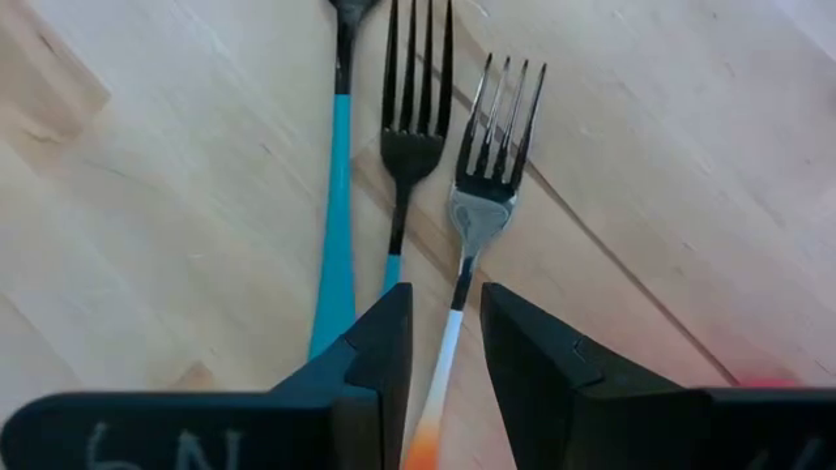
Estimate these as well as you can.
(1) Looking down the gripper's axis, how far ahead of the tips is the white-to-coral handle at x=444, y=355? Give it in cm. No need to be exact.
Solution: 3 cm
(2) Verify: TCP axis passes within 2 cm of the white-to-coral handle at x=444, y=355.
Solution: no
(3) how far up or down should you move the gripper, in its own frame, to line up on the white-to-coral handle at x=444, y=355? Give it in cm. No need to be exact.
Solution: down: 4 cm
